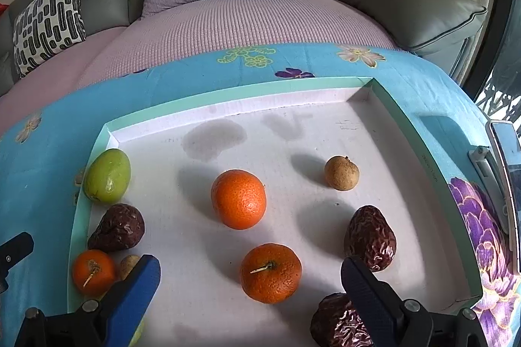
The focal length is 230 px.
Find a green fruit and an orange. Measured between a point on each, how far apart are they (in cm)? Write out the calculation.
Green fruit: at (108, 176), depth ≈ 16.1 cm
Orange: at (238, 194), depth ≈ 13.7 cm
Difference in the image plane ≈ 10.7 cm
Depth difference = 16.1 - 13.7 = 2.4 cm
Distance = √(difference in the image plane² + depth difference²) = √(10.7² + 2.4²) = 11.0 cm
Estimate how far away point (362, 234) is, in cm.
12.5
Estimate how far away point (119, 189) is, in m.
0.17
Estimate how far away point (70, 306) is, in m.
0.12
